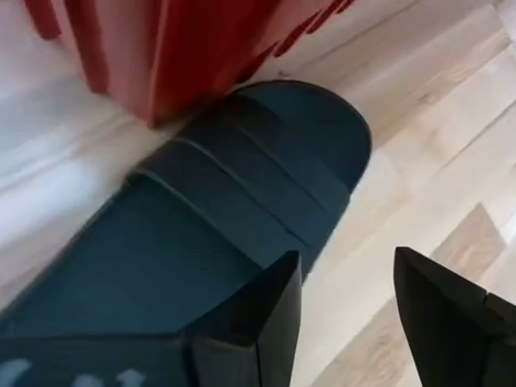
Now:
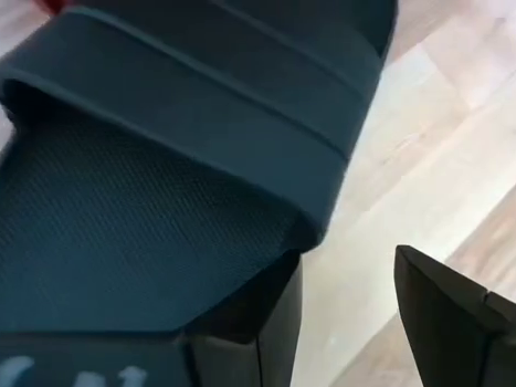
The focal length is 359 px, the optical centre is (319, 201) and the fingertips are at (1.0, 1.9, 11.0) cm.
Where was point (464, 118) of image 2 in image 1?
[408, 199]
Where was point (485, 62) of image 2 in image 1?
[422, 161]
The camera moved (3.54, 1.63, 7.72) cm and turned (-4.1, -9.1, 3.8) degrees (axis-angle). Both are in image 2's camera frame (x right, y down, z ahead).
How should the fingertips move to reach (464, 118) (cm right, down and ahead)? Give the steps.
In image 1: (408, 199)
Lens distortion: small
Without the rotation = (408, 199) rotated by (4.1, 9.1, -3.8) degrees = (471, 164)
Disparity in y = 164 - 118 = 46 px
Pixels from centre = 164 - 201 = -37 px
Depth = (focal length * move down - pixels from centre * move ahead) / disparity = (359 * 1.63 - (-37) * 7.72) / 46 = (585.17 - (-285.64)) / 46 = 870.81 / 46 = 18.9 cm
Right of the camera = (x - centre x) * depth / focal length = (464 - 319) * 18.9 / 359 = 7.6 cm
Down from the camera = (y - centre y) * depth / focal length = (118 - 201) * 18.9 / 359 = -4.4 cm
From the fingertips = (right, down, depth) - fingertips = (7.6, -4.4, 18.9) - (1.0, 1.9, 11.0) = (6.6, -6.3, 7.9) cm
Between the fingers? no
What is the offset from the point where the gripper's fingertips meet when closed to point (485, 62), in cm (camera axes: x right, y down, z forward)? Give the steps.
In image 1: (422, 161)
Lens distortion: small
Without the rotation = (422, 161) rotated by (4.1, 9.1, -3.8) degrees = (485, 122)
Disparity in y = 122 - 62 = 60 px
Pixels from centre = 122 - 201 = -79 px
Depth = (focal length * move down - pixels from centre * move ahead) / disparity = (359 * 1.63 - (-79) * 7.72) / 60 = (585.17 - (-609.88)) / 60 = 1195.05 / 60 = 19.9 cm
Right of the camera ≈ 9.4 cm
Down from the camera ≈ -7.8 cm
From the fingertips = (right, down, depth) - fingertips = (9.4, -7.8, 19.9) - (1.0, 1.9, 11.0) = (8.4, -9.7, 8.9) cm
Between the fingers? no
